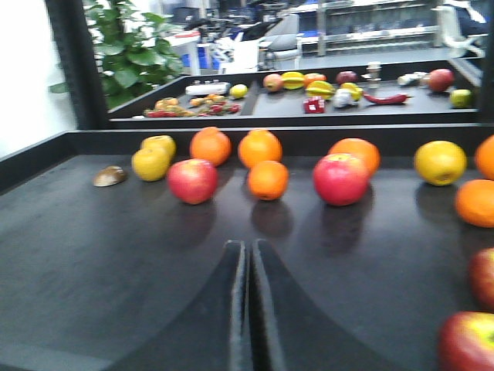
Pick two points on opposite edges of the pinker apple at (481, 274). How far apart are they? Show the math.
True span ≈ 5.9 cm
Endpoints: (481, 250), (481, 304)
Span in the image = 304 − 250 = 54 px
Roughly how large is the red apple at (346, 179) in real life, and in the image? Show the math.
True span ≈ 9.5 cm
Endpoints: (312, 179), (368, 179)
Span in the image = 368 − 312 = 56 px
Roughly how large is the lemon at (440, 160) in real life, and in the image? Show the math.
True span ≈ 8.3 cm
Endpoints: (440, 141), (440, 185)
Span in the image = 185 − 141 = 44 px
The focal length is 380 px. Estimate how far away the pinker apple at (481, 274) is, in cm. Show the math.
Depth = focal length × true span ÷ span in the image = 380 × 5.9 ÷ 54 = 41.5 cm
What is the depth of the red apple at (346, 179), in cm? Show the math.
Depth = focal length × true span ÷ span in the image = 380 × 9.5 ÷ 56 = 64.5 cm
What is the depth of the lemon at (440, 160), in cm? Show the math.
Depth = focal length × true span ÷ span in the image = 380 × 8.3 ÷ 44 = 71.7 cm
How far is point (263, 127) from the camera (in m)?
0.963
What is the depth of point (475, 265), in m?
0.421
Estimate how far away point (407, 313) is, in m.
0.447
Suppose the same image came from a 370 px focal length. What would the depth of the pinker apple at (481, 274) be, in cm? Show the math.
Depth = focal length × true span ÷ span in the image = 370 × 5.9 ÷ 54 = 40.4 cm
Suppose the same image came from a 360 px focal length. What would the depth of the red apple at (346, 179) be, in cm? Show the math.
Depth = focal length × true span ÷ span in the image = 360 × 9.5 ÷ 56 = 61.1 cm
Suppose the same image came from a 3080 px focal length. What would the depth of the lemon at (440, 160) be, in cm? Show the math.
Depth = focal length × true span ÷ span in the image = 3080 × 8.3 ÷ 44 = 581.0 cm
